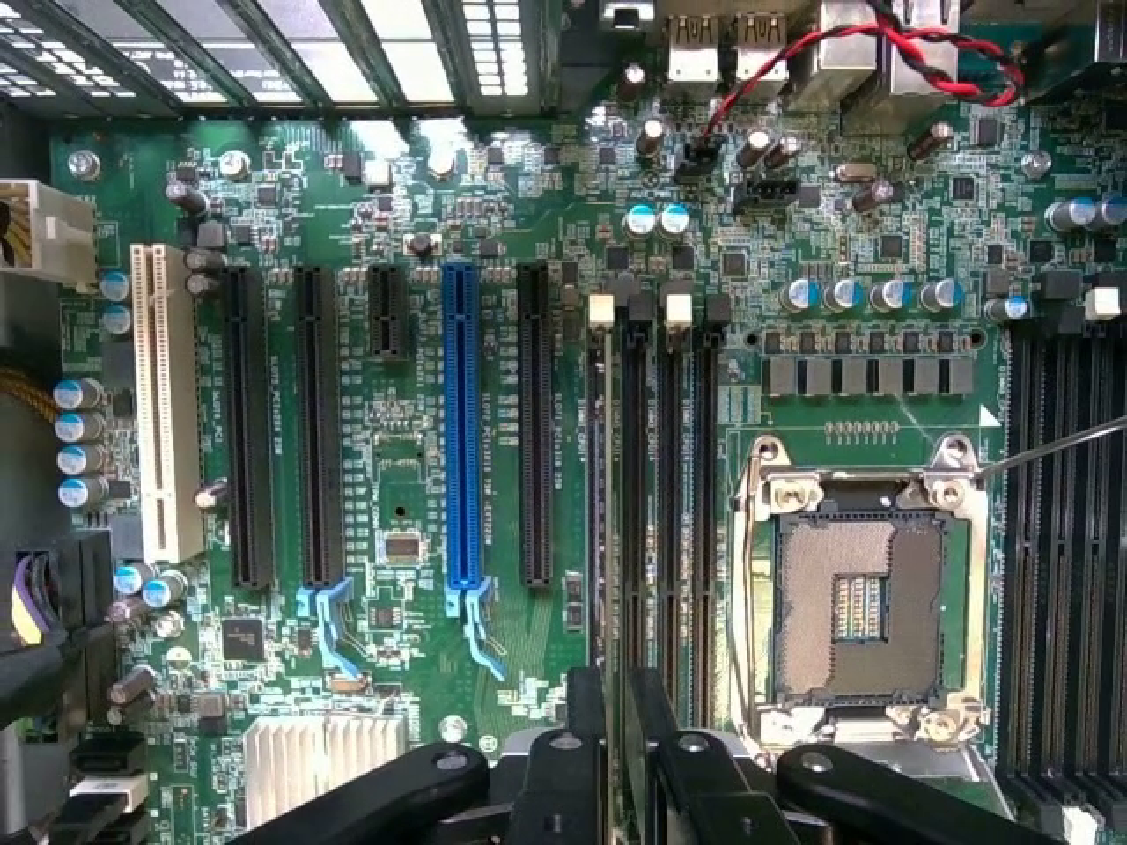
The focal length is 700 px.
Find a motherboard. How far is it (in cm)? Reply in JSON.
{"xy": [460, 412], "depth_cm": 19.5}
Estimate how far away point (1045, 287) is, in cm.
19.7
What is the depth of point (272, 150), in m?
0.195
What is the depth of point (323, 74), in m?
0.173
